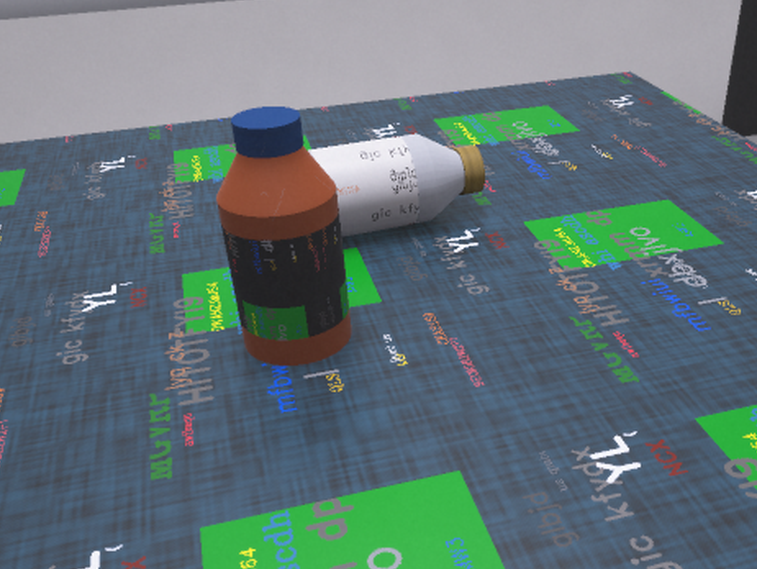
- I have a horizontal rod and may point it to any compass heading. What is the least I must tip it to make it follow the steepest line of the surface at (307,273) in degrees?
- ~90 deg
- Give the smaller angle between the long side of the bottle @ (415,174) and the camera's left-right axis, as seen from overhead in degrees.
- ~17 deg
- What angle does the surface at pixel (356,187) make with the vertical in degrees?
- ~25 deg
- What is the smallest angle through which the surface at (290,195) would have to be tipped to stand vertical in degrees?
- ~33 deg
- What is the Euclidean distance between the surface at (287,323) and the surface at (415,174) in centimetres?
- ~15 cm
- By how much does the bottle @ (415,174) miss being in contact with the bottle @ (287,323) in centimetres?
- ~6 cm
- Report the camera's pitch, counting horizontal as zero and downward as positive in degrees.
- ~29 deg
